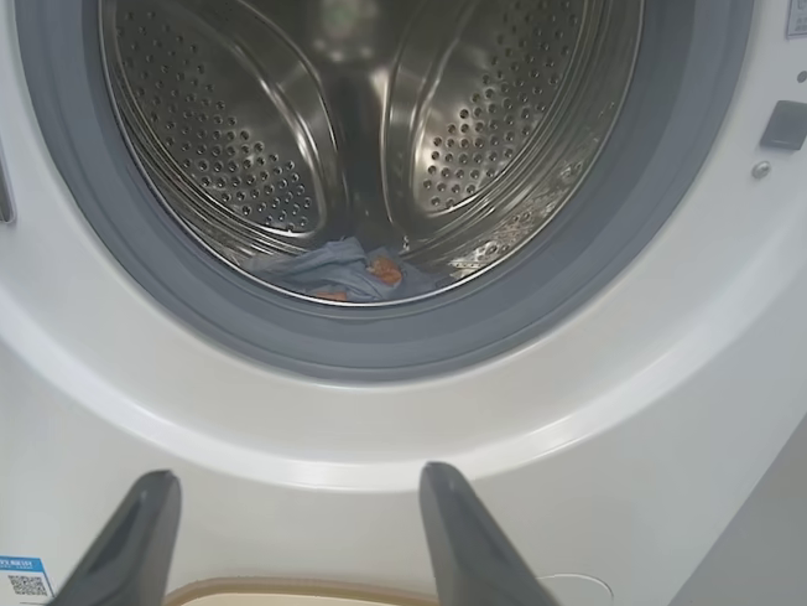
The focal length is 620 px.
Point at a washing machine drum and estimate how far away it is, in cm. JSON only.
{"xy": [380, 130], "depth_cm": 60.2}
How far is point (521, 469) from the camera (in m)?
0.403
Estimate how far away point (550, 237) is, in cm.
35.1
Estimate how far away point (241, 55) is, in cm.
55.4
